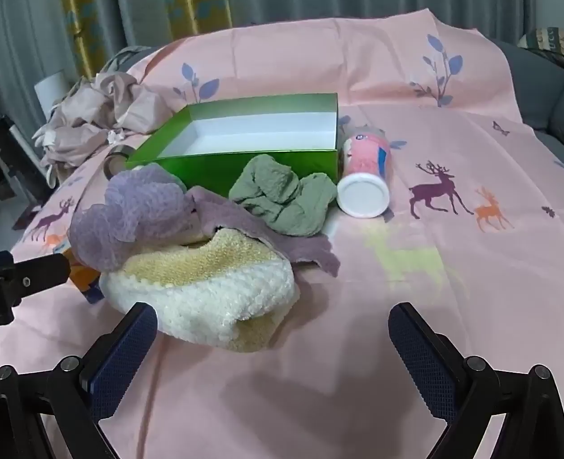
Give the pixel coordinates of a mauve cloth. (258,231)
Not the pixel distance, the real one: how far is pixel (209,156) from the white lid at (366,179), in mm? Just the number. 169
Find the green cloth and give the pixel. (282,195)
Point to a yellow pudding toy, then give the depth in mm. Not in the image.
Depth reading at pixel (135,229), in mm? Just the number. 166
